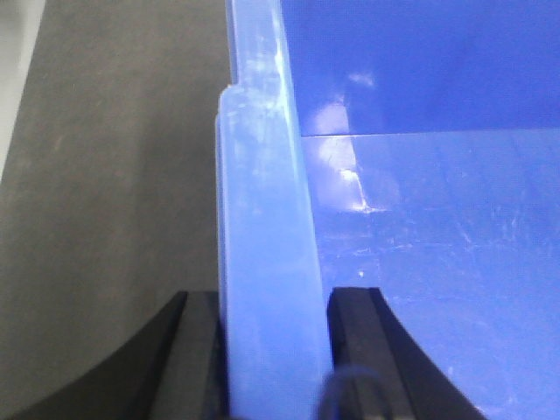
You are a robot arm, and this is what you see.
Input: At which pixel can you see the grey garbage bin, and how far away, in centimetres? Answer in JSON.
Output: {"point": null, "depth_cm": null}
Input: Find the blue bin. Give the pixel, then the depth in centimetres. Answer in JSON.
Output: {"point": [437, 262], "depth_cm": 28.1}
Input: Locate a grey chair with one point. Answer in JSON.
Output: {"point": null}
